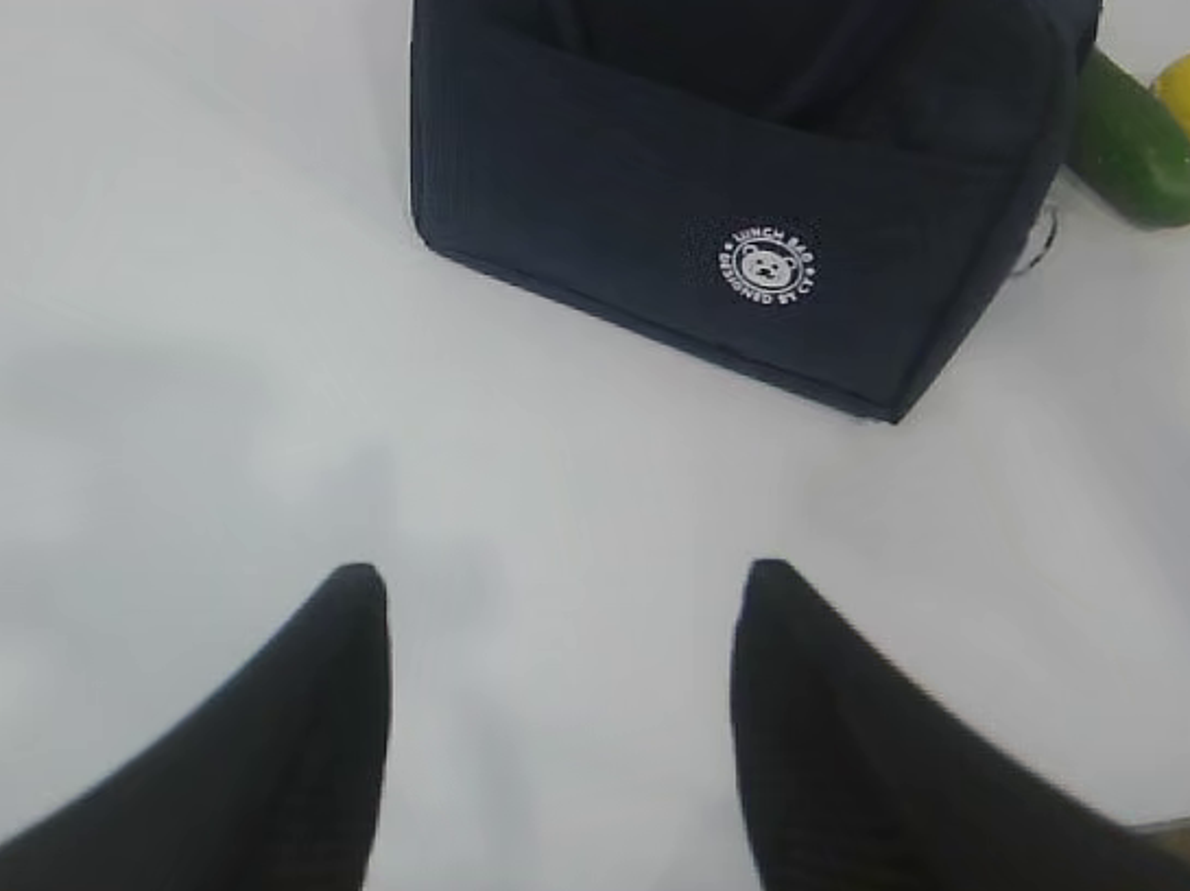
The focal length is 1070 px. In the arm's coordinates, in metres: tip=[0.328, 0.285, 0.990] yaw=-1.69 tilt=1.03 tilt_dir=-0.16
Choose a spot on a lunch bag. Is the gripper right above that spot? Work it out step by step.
Lunch bag: pixel (741, 105)
Where the gripper would land: below the picture
Error right in the picture ≈ 0.067 m
Error up in the picture ≈ 0.227 m
Picture right, in the arm's axes = (cos(yaw), sin(yaw)) = (cos(-1.69), sin(-1.69)) = (-0.119, -0.993)
Picture up, in the arm's axes = (-sin(yaw), cos(yaw)) = (0.993, -0.119)
Move = error right × picture right + error up × picture up = 0.067 × (-0.119, -0.993) + 0.227 × (0.993, -0.119) = (0.217, -0.094) m
Target = tip + move = (0.328, 0.285) + (0.217, -0.094) = (0.545, 0.191) m
Length of the move = √(0.217² + (-0.094)²) = 0.236 m
Lined up (within 0.02 m)? 0.236 ≥ 0.02, so no
